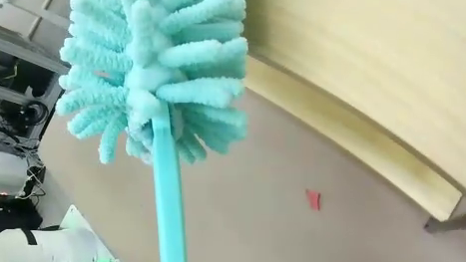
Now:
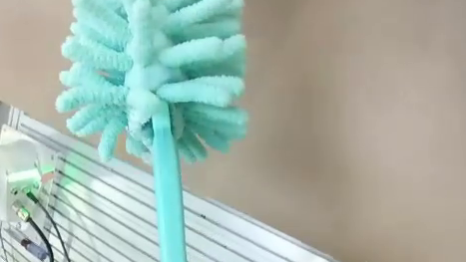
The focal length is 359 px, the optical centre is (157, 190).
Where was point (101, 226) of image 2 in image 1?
out of view
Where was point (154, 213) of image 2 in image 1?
out of view
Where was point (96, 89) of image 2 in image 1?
moved
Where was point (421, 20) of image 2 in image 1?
out of view
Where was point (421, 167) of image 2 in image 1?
out of view
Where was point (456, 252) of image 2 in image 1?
out of view
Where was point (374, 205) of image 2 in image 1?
out of view
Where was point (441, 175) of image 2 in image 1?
out of view
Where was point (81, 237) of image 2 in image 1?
out of view
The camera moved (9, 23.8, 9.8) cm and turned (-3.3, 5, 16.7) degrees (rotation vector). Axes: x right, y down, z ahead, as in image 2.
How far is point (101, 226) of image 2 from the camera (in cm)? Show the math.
Same point in image 1: out of view, so can't triangulate
Depth by eye: about 73.5 cm
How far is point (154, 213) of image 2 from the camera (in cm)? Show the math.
Same point in image 1: out of view, so can't triangulate
Depth by eye: about 66.0 cm
